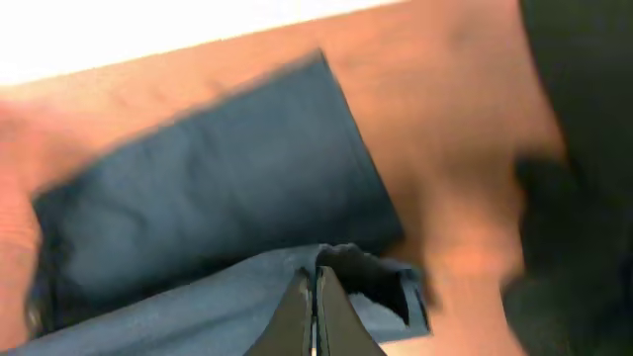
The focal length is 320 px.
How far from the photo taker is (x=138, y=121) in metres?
0.522

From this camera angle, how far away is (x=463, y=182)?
316 mm

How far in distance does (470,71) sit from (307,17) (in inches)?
9.30

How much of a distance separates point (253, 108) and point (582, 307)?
1.317ft

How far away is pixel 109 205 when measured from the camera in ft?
1.541

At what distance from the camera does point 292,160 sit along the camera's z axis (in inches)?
15.48

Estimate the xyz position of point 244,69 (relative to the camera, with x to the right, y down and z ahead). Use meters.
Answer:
(-0.104, -0.162, 0.485)

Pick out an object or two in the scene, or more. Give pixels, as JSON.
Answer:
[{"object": "blue hem", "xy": [376, 288]}]

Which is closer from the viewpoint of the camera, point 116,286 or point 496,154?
point 496,154

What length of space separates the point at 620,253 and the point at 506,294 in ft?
0.269

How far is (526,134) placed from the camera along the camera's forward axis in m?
0.313

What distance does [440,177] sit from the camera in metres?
0.326

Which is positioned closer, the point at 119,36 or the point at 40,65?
the point at 119,36

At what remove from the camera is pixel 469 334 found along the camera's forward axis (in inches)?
10.51

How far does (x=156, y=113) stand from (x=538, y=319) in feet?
1.795

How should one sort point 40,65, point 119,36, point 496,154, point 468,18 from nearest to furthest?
point 496,154 < point 468,18 < point 119,36 < point 40,65

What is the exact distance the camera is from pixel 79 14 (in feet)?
1.622

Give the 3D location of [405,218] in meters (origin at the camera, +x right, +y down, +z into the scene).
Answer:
(0.092, 0.042, 0.322)
